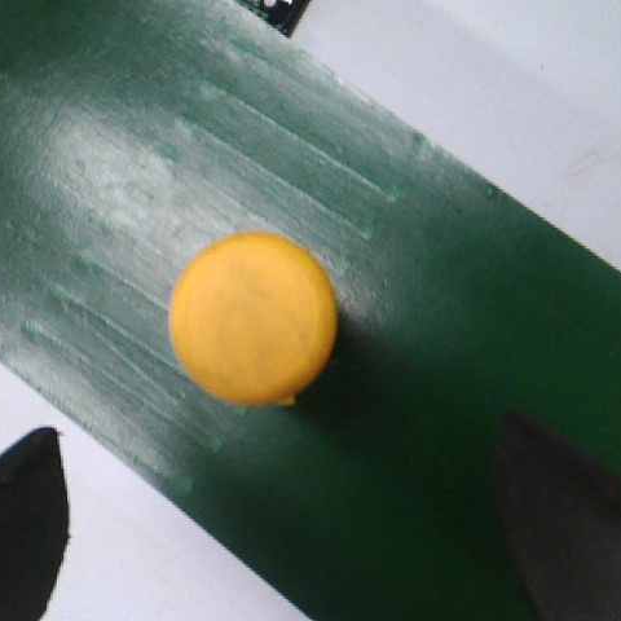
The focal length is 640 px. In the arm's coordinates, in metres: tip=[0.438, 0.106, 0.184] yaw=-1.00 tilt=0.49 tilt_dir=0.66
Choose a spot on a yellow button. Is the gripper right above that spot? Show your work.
Yellow button: pixel (254, 316)
Spot straight below the gripper: (302, 428)
Offset right in the picture ≈ -0.008 m
Offset up in the picture ≈ 0.030 m
Picture right, in the arm's axes = (cos(yaw), sin(yaw)) = (cos(-1.00), sin(-1.00)) = (0.540, -0.841)
Picture up, in the arm's axes = (-sin(yaw), cos(yaw)) = (0.841, 0.540)
Move = offset right · picture right + offset up · picture up = -0.008 · (0.540, -0.841) + 0.030 · (0.841, 0.540) = (0.021, 0.023) m
New position = tip + move = (0.438, 0.106) + (0.021, 0.023) = (0.459, 0.129) m
Length of the move = √(0.021² + 0.023²) = 0.031 m
Lined up (within 0.02 m)? 0.031 ≥ 0.02, so no
